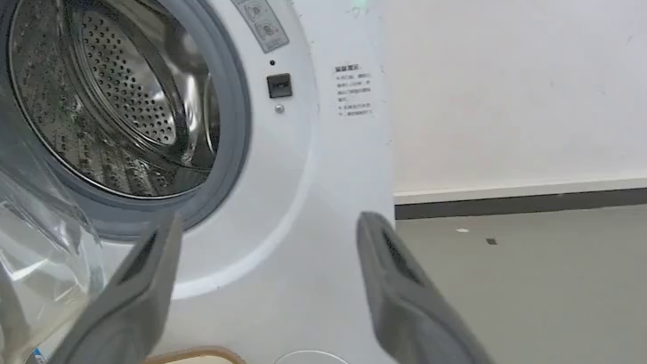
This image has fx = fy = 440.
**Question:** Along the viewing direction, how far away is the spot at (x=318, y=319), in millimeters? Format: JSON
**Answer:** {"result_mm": 535}

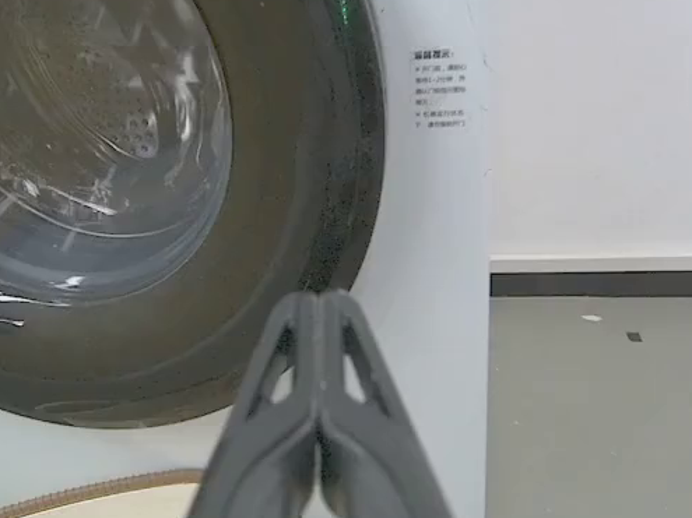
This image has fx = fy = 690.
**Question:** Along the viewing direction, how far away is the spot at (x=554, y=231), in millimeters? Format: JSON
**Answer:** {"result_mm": 1012}

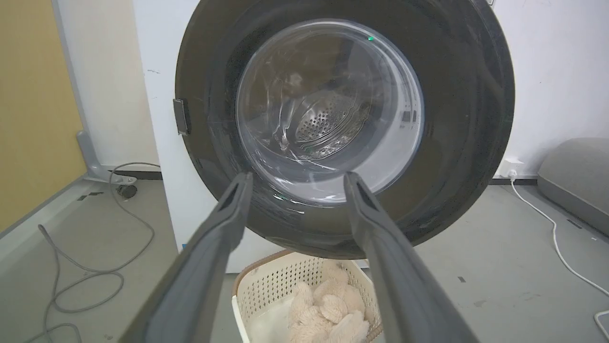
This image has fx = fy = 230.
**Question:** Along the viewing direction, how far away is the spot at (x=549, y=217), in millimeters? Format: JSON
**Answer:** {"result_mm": 1050}

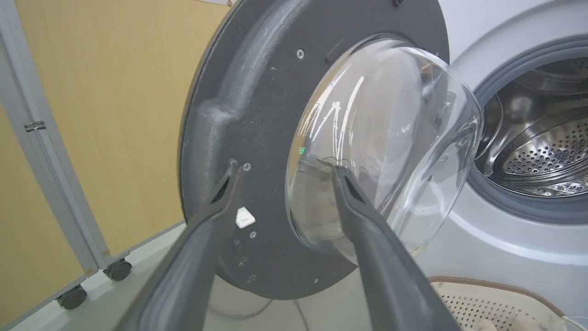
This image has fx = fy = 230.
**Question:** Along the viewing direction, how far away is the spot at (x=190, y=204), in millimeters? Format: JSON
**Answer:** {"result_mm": 185}

